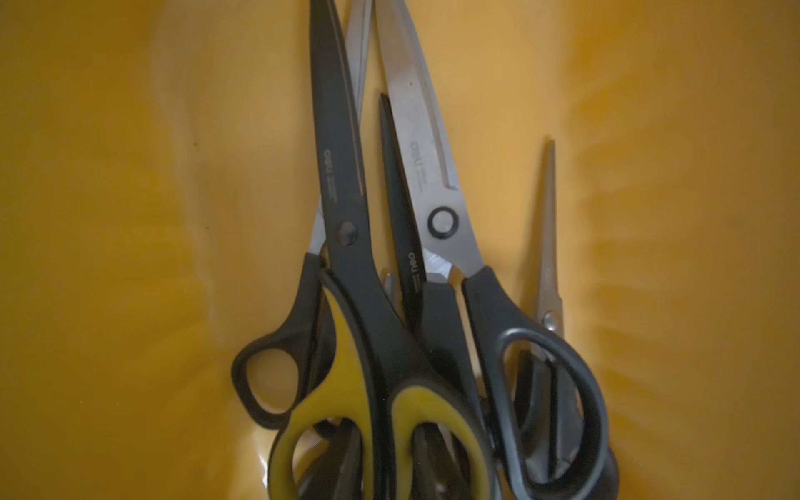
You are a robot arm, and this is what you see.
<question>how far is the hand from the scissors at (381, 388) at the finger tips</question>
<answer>Close to 1.3 cm.</answer>
